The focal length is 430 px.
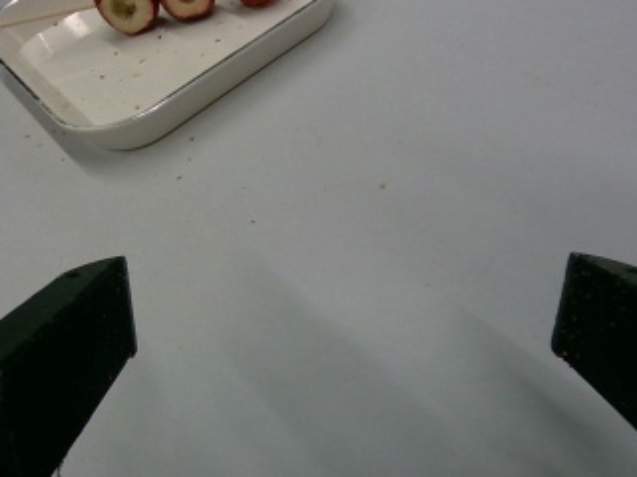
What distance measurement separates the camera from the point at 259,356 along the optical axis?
0.403 feet

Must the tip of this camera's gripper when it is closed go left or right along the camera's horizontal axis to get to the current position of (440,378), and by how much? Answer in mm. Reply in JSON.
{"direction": "right", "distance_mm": 28}

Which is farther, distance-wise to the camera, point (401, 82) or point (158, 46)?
point (158, 46)

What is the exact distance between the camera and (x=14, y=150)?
188 millimetres

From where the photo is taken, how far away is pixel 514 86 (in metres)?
0.17

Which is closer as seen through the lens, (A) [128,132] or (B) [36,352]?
(B) [36,352]

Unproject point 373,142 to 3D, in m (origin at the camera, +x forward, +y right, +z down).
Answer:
(0.165, 0.021, -0.037)

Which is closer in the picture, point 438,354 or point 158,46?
point 438,354

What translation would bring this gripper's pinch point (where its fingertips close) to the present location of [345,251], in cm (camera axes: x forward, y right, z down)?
(2.7, 0.4, -0.2)

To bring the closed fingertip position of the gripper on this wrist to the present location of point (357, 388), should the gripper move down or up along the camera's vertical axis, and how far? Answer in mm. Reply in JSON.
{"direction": "down", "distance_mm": 33}

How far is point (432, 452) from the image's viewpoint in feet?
0.34

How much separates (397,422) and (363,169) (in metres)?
0.09

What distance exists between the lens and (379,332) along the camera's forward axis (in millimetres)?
123

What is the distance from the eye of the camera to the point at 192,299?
13.6 centimetres

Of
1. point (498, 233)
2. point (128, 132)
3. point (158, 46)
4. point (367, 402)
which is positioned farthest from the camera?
point (158, 46)

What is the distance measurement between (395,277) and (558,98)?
0.328ft

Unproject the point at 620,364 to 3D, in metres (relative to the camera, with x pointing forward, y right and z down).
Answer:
(0.076, 0.052, 0.022)

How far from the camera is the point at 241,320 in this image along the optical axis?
130 mm

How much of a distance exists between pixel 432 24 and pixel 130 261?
0.553 ft

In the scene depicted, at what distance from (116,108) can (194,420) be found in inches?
5.68

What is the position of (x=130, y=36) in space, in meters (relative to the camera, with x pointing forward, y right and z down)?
(0.223, -0.099, -0.107)

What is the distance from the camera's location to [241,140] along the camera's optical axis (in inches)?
6.85

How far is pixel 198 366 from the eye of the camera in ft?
0.40

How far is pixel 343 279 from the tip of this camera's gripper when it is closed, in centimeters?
2.2

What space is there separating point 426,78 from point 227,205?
0.10 m

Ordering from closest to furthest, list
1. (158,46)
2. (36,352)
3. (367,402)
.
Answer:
(36,352) → (367,402) → (158,46)

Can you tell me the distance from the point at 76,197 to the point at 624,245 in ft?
0.62
